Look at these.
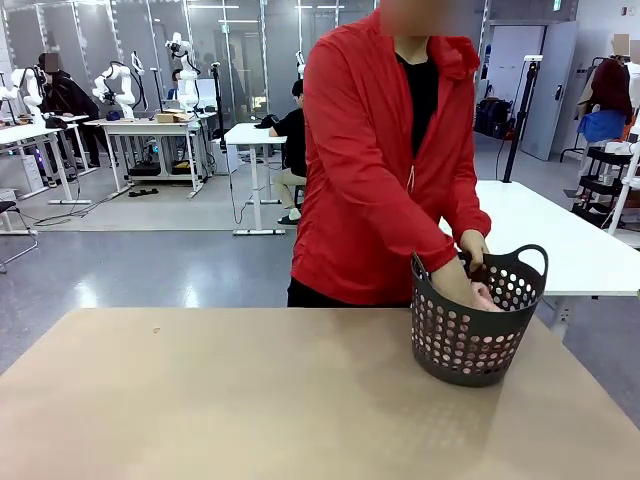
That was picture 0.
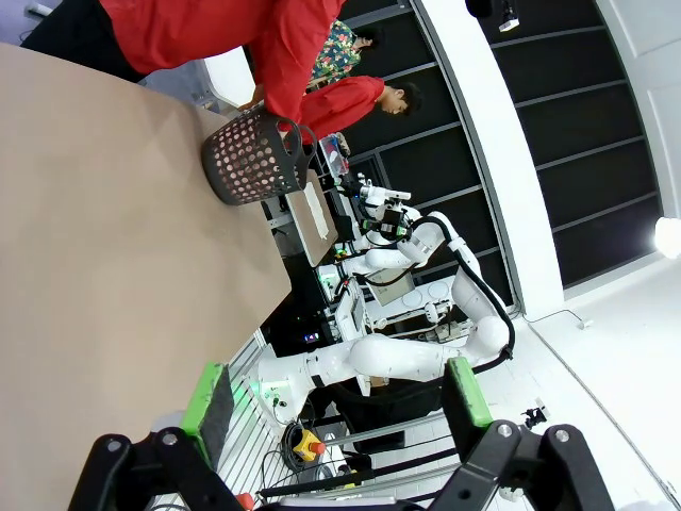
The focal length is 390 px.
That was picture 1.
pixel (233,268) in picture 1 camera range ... 0.87 m
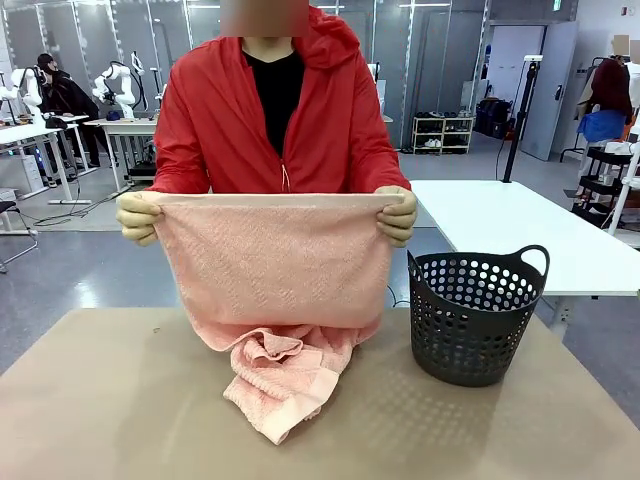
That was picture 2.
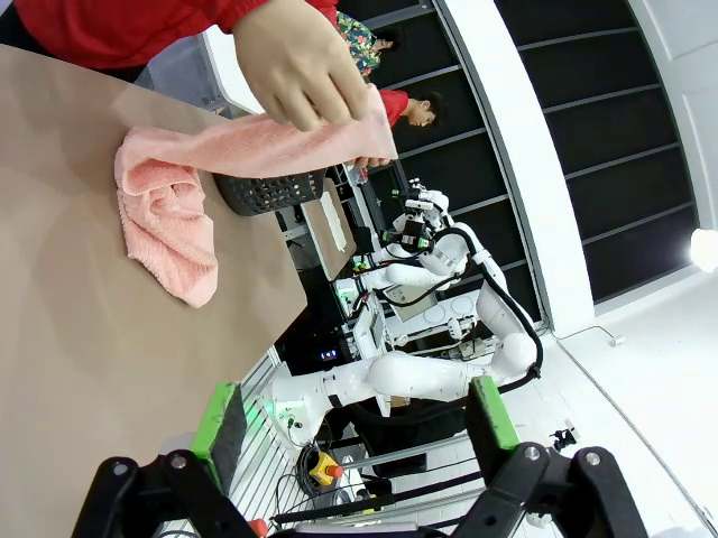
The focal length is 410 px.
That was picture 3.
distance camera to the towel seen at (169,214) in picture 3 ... 0.57 m
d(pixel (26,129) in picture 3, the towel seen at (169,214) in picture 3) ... 0.26 m
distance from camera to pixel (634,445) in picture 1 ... 1.74 m
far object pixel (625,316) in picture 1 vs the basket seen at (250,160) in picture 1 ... pixel (625,316) in picture 1
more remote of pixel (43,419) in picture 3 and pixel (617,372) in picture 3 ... pixel (617,372) in picture 3
